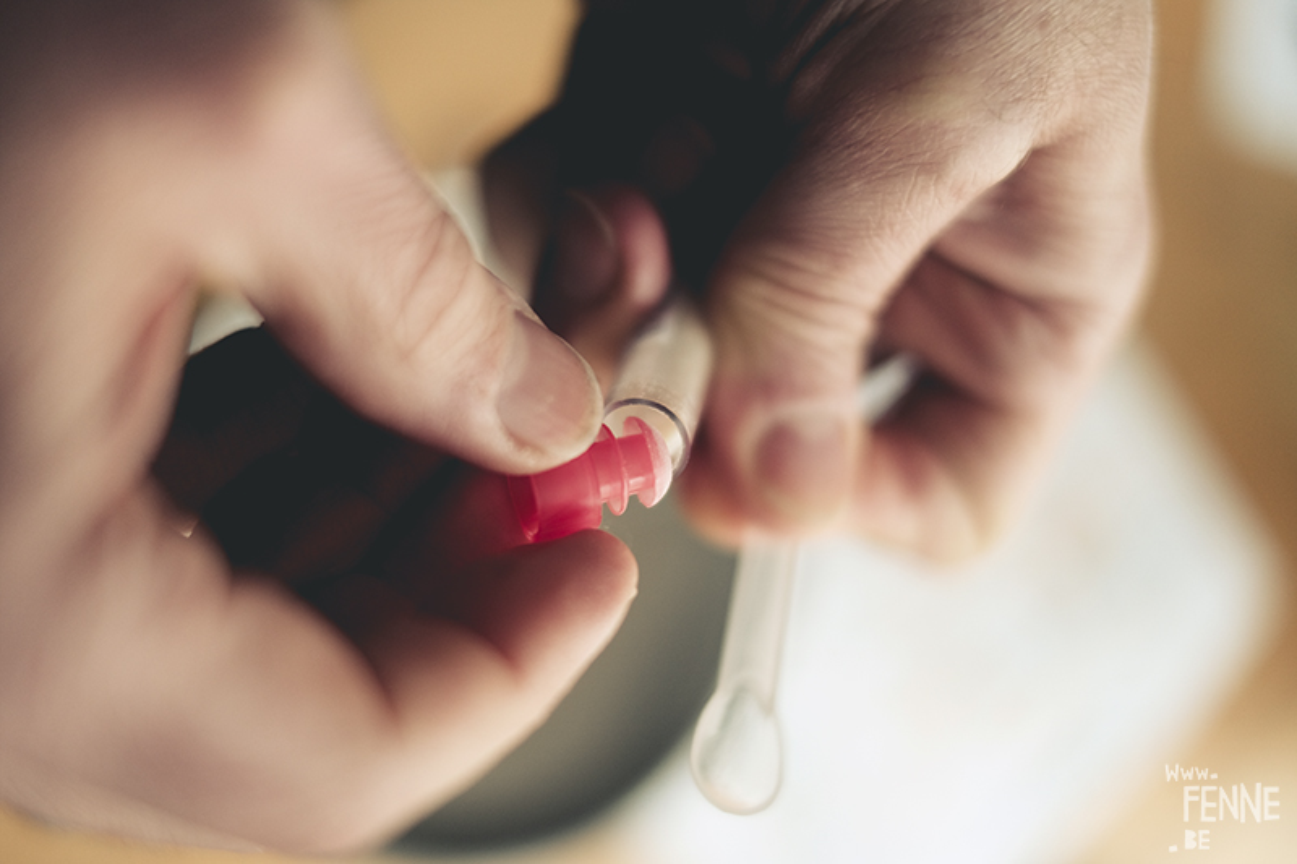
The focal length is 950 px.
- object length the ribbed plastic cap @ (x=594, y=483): 0.017 m.
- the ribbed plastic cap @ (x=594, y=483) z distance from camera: 0.098 m.
